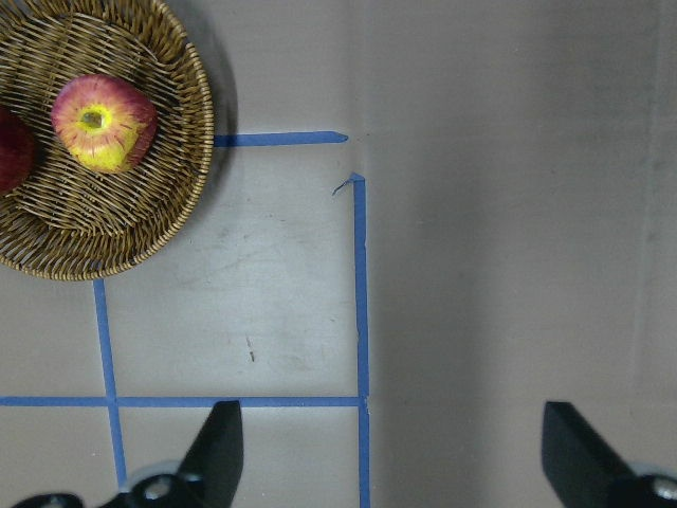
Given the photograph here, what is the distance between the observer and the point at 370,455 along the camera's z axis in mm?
469

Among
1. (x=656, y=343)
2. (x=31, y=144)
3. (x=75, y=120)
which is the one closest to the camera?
(x=75, y=120)

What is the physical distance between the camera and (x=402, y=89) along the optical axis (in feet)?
1.312

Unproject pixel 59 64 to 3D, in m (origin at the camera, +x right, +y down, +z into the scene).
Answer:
(-0.237, -0.157, 0.405)

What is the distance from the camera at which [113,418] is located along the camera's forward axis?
47.5cm

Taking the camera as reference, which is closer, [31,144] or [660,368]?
[31,144]

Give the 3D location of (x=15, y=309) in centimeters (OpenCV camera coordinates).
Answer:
(-30.9, 5.1, 45.7)

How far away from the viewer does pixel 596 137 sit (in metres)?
0.400

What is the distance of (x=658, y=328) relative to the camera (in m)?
0.430

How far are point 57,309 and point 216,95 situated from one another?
246 mm

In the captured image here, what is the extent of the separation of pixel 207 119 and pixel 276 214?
97 mm

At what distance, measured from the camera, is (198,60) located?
36.9cm

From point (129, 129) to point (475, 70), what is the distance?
268 millimetres

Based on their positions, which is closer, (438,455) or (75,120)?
(75,120)

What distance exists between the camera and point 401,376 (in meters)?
0.451

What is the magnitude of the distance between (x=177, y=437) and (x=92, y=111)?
30.6 centimetres

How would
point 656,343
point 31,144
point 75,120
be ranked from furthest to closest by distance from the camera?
point 656,343 > point 31,144 > point 75,120

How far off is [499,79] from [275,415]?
13.97 inches

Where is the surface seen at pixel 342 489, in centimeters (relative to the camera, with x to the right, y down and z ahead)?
(-0.5, 22.8, 47.9)

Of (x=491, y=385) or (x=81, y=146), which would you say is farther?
(x=491, y=385)

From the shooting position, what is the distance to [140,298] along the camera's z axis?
1.472 feet

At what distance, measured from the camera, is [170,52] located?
38.7 centimetres

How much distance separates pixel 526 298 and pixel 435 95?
0.190 meters
